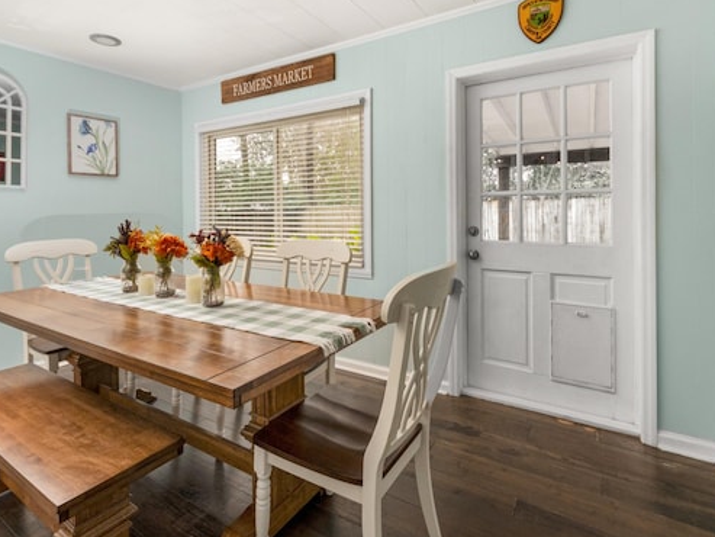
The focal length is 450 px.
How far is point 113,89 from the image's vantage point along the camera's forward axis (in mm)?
3543

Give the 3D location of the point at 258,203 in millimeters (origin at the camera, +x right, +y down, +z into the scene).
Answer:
(-836, -540, 3759)

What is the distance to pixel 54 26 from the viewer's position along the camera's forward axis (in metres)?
2.73

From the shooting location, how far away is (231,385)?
104 centimetres

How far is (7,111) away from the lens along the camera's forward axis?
2.94m

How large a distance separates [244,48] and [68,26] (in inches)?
42.6

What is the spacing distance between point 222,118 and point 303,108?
35.2 inches

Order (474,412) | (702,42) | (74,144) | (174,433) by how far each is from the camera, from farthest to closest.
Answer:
(74,144)
(474,412)
(702,42)
(174,433)

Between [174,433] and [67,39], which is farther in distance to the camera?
[67,39]

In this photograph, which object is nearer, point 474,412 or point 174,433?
point 174,433

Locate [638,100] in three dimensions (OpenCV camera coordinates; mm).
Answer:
(1352, -805, 2238)

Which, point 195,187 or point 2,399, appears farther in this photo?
point 195,187

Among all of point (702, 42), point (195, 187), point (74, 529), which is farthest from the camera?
point (195, 187)

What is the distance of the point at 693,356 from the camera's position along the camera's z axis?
7.06ft

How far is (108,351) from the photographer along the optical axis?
4.23 feet

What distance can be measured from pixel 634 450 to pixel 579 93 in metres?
1.84

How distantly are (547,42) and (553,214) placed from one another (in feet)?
2.95

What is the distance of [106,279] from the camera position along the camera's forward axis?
2.60 m

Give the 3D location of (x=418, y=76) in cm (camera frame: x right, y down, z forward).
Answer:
(37, -120, 285)

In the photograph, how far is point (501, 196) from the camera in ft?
8.92

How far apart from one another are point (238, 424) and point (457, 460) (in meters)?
1.16

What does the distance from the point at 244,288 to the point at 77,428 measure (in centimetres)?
110

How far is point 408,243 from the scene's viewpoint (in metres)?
2.94
